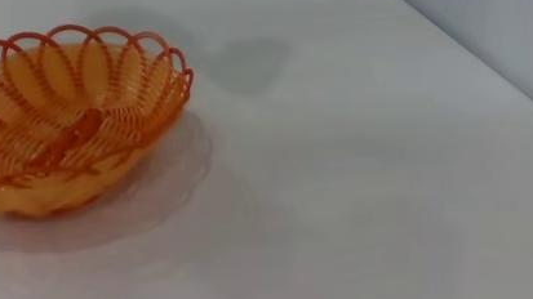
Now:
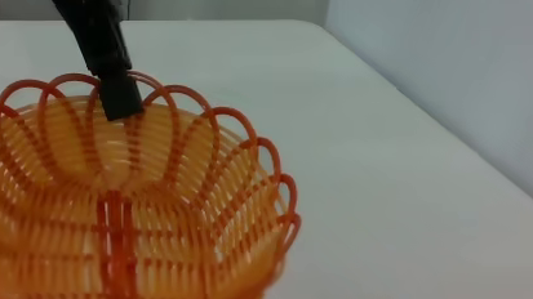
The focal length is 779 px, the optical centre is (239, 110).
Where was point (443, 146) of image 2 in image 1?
[488, 90]
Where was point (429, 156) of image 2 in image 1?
[472, 101]
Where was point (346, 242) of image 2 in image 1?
[381, 194]
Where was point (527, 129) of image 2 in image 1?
out of view
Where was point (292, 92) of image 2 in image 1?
[327, 36]
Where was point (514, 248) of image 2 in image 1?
out of view
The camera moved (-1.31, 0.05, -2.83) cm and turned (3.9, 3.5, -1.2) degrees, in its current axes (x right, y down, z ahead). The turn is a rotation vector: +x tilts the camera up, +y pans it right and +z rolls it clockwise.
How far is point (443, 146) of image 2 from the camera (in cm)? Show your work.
In image 1: (488, 90)
Lens distortion: small
Without the rotation = (488, 90) rotated by (-3.9, -3.5, 1.2) degrees = (436, 148)
Parallax in x = 436 - 443 = -7 px, too small to triangulate
Depth ~ 69.3 cm
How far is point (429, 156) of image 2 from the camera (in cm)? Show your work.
In image 1: (472, 101)
Lens distortion: small
Without the rotation = (472, 101) rotated by (-3.9, -3.5, 1.2) degrees = (421, 158)
Parallax in x = 421 - 429 = -8 px, too small to triangulate
Depth ~ 67.0 cm
